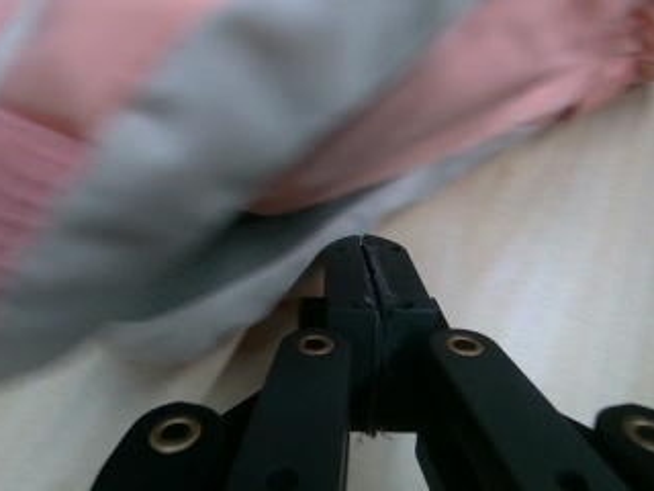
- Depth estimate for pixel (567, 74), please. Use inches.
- 5 in
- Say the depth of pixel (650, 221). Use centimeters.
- 14 cm
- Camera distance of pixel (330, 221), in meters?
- 0.10 m
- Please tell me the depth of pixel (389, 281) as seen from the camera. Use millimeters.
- 85 mm
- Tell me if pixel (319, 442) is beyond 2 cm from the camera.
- yes
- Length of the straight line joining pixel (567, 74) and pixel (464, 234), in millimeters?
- 53 mm
